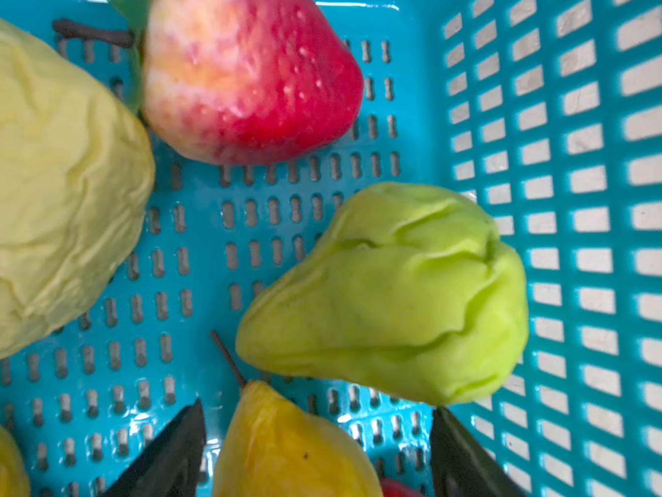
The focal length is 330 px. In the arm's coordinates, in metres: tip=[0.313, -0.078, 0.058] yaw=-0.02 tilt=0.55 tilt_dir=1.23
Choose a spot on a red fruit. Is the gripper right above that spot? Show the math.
Red fruit: pixel (254, 79)
Spot straight below the gripper: (311, 424)
Gap right in the image ≈ -0.018 m
Gap up in the image ≈ 0.089 m
Image right, in the arm's axes = (cos(yaw), sin(yaw)) = (cos(-0.02), sin(-0.02)) = (1.000, -0.020)
Image up, in the arm's axes = (-sin(yaw), cos(yaw)) = (0.020, 1.000)
Move = gap right * image right + gap up * image up = -0.018 * (1.000, -0.020) + 0.089 * (0.020, 1.000) = (-0.016, 0.089) m
Target = tip + move = (0.313, -0.078) + (-0.016, 0.089) = (0.297, 0.011) m
Distance to move = sqrt((-0.016)^2 + 0.089^2) = 0.090 m
Lined up (within 0.02 m)? 0.090 >= 0.02, so no
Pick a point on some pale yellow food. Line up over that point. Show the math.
Pale yellow food: pixel (8, 161)
Spot straight below the gripper: (311, 424)
Gap right in the image ≈ -0.066 m
Gap up in the image ≈ 0.064 m
Image right, in the arm's axes = (cos(yaw), sin(yaw)) = (cos(-0.02), sin(-0.02)) = (1.000, -0.020)
Image up, in the arm's axes = (-sin(yaw), cos(yaw)) = (0.020, 1.000)
Move = gap right * image right + gap up * image up = -0.066 * (1.000, -0.020) + 0.064 * (0.020, 1.000) = (-0.065, 0.065) m
Target = tip + move = (0.313, -0.078) + (-0.065, 0.065) = (0.248, -0.013) m
Distance to move = sqrt((-0.065)^2 + 0.065^2) = 0.092 m
Lined up before moving (within 0.02 m)? 0.092 >= 0.02, so no
